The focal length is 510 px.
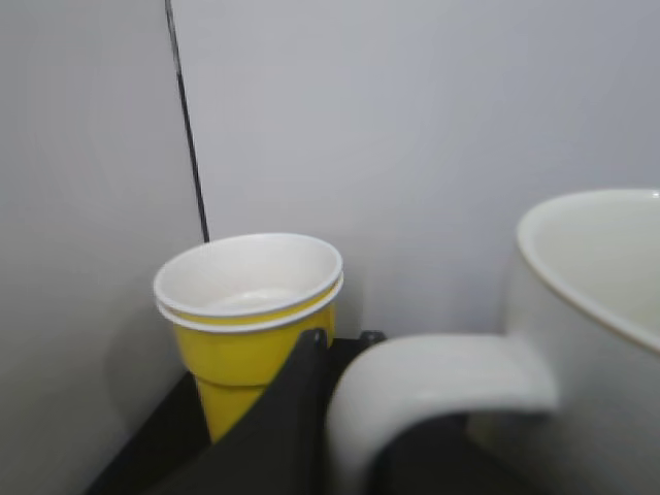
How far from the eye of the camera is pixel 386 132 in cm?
45.6

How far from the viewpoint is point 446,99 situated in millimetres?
434

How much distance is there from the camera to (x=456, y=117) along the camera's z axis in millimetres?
436

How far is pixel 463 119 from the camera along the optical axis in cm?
43.5
